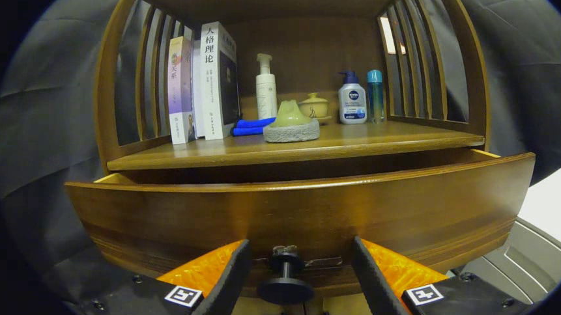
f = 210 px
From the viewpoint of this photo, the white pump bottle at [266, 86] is 43.1 cm away.
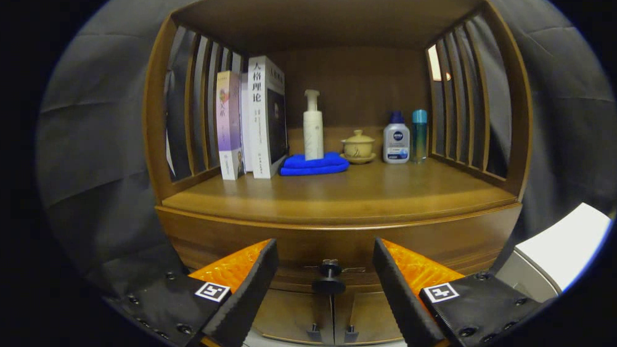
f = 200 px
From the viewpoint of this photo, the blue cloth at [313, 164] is 38.5 cm away.
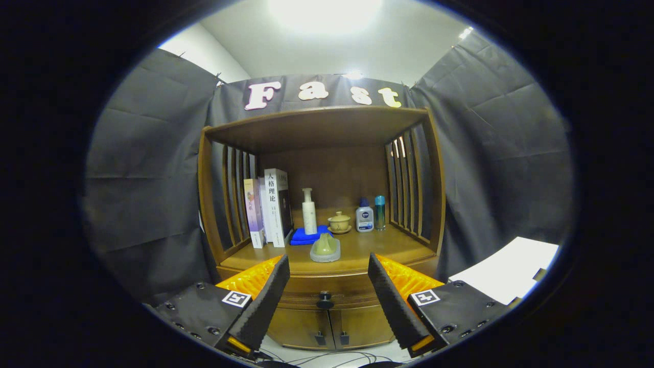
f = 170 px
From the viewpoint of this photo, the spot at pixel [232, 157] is 43.6 cm away.
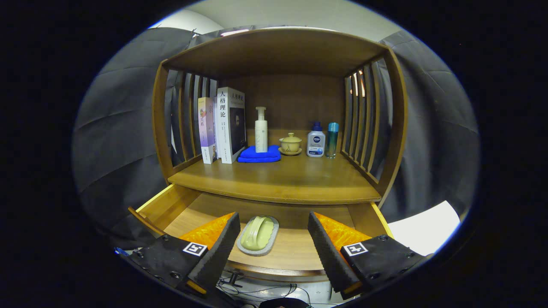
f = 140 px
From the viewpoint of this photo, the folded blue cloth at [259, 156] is 42.7 cm away.
